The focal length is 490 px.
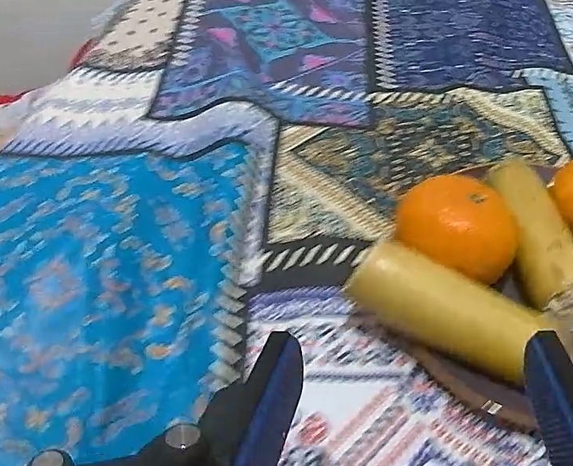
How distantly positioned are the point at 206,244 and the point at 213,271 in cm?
2.2

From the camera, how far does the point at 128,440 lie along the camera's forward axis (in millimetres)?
219

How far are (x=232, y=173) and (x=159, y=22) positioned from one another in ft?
0.787

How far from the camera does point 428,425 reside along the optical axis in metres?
0.213

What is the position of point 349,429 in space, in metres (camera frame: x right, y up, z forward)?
(0.026, -0.092, 0.216)

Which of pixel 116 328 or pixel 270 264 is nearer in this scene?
pixel 116 328

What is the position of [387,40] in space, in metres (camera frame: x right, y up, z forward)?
(0.096, 0.195, 0.461)

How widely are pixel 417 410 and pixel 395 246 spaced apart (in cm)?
8.1

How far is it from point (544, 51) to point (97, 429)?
0.504 meters

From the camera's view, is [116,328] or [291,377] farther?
[116,328]

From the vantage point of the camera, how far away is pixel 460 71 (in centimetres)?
41.3

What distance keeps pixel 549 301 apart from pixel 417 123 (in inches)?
7.86

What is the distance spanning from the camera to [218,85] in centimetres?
38.6

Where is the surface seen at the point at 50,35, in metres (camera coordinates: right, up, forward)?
(-0.704, 0.529, 1.193)

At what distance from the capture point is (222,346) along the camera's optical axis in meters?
0.252

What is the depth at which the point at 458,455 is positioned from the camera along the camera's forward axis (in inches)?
8.00

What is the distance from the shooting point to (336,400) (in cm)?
22.6

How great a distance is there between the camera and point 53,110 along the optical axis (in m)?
0.391

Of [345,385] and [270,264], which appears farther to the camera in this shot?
[270,264]

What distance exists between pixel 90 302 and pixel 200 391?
0.265ft

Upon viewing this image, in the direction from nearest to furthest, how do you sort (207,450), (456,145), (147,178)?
(207,450)
(147,178)
(456,145)

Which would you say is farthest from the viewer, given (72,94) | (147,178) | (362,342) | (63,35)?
(63,35)

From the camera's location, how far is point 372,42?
0.462 m
